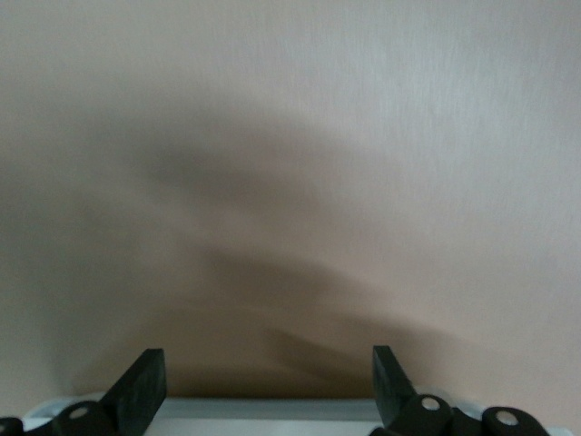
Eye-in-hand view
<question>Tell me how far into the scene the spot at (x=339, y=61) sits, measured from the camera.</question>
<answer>About 162 mm</answer>
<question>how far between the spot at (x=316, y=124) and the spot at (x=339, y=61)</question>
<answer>About 30 mm</answer>
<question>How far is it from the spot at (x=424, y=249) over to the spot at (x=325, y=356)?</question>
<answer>About 87 mm</answer>
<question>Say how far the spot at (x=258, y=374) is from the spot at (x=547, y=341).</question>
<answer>About 170 mm</answer>
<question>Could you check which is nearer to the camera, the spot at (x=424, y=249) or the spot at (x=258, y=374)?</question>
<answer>The spot at (x=424, y=249)</answer>
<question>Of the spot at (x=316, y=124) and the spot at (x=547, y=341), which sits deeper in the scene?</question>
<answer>The spot at (x=547, y=341)</answer>
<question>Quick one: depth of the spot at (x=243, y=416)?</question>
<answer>About 212 mm</answer>
